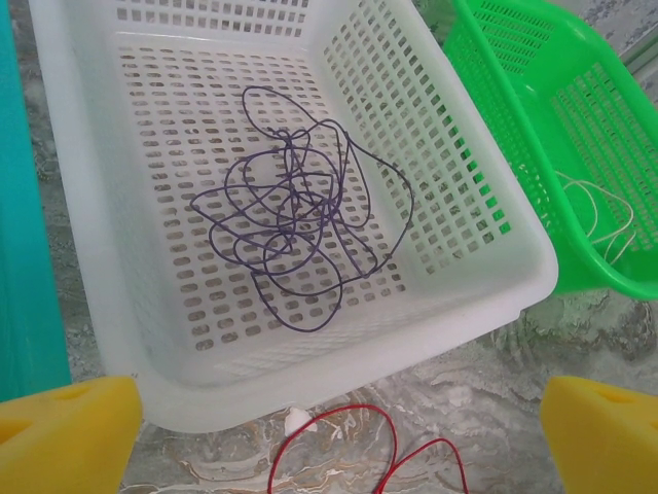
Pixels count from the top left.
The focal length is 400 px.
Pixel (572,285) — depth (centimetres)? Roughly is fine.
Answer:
35 cm
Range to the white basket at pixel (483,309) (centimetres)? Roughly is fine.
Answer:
22 cm
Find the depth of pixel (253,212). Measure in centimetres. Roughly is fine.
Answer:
30 cm
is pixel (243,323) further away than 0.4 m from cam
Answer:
no
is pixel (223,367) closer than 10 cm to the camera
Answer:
no
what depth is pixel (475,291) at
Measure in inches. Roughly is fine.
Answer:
11 in
